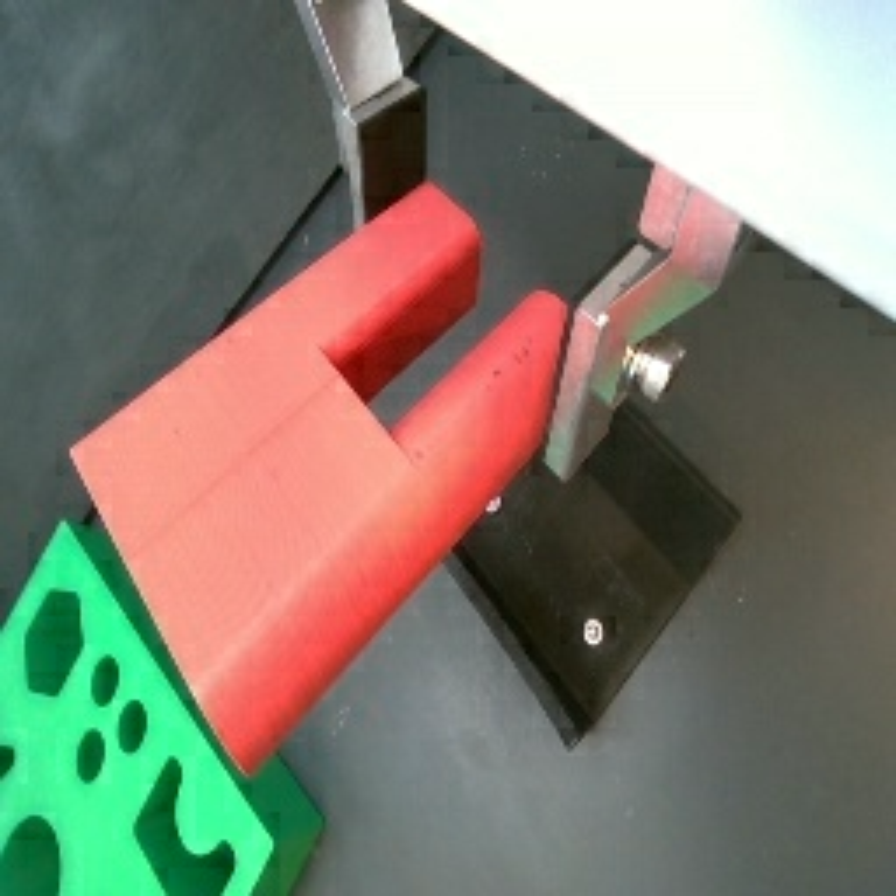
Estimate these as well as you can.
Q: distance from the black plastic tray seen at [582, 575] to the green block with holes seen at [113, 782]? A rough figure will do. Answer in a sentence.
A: distance from the black plastic tray seen at [582, 575] to the green block with holes seen at [113, 782] is roughly 28 centimeters
